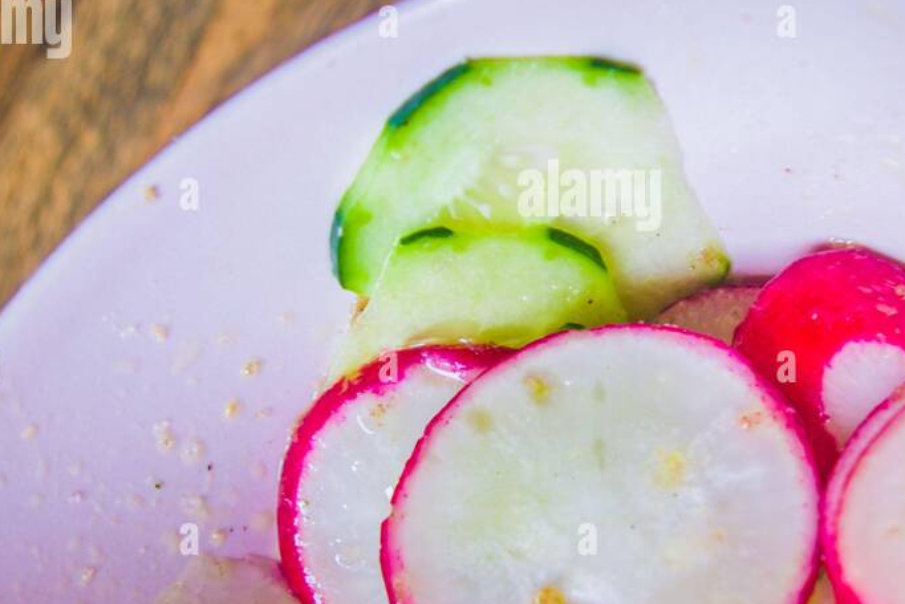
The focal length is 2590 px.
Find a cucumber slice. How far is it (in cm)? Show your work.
Pixel: (538, 173)
Edge pixels: (368, 158), (689, 187)
Size in the image = √((689 - 368)² + (187 - 158)²) = 322 px
Physical size ≈ 2.9 cm
Depth = focal length · physical size / size in the image = 2590 · 2.9 / 322 = 23.3 cm
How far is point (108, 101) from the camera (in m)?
0.276
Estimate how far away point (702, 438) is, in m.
0.223
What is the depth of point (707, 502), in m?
0.223
